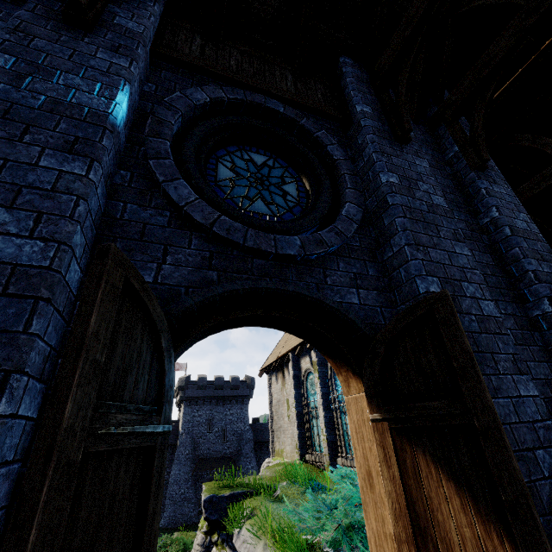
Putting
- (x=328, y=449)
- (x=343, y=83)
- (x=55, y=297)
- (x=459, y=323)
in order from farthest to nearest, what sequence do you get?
(x=328, y=449)
(x=343, y=83)
(x=459, y=323)
(x=55, y=297)

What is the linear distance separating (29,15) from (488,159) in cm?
596

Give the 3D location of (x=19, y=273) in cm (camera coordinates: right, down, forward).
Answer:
(-139, -1, 149)

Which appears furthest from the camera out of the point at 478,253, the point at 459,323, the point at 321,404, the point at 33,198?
the point at 321,404

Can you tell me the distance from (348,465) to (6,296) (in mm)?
12471

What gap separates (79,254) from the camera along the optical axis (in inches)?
73.4

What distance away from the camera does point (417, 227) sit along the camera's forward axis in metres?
3.08

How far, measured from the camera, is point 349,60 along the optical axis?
4.87m

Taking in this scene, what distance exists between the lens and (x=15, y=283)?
4.80 feet

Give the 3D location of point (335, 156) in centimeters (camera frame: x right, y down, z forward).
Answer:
(81, -161, 371)

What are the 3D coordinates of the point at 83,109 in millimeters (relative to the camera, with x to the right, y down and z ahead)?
(-1537, -1331, 2201)

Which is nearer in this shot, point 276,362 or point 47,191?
point 47,191

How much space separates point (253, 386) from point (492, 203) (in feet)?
147

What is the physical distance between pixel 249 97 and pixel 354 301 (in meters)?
2.98

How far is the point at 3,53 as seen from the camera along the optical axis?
218cm

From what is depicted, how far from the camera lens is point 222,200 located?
9.58 feet

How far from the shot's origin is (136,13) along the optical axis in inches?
124

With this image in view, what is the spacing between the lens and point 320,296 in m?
2.47

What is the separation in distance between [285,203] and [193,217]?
136 cm

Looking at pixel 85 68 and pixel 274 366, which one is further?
pixel 274 366

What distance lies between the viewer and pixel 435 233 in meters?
3.15

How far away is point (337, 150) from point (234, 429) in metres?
45.0

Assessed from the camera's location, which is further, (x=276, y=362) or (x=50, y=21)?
(x=276, y=362)
